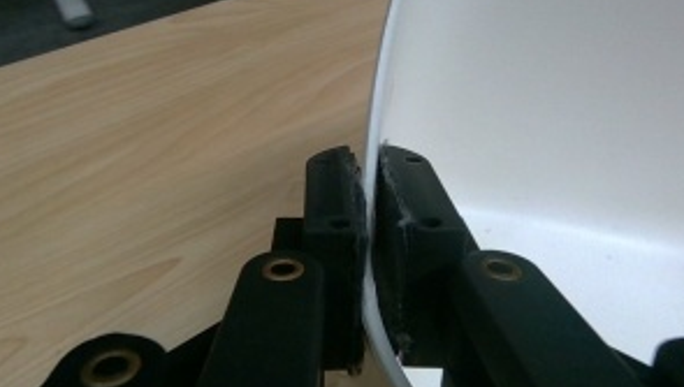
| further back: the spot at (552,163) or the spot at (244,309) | The spot at (552,163) |
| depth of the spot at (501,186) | 24.7 centimetres |
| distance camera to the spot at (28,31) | 131.3 centimetres |
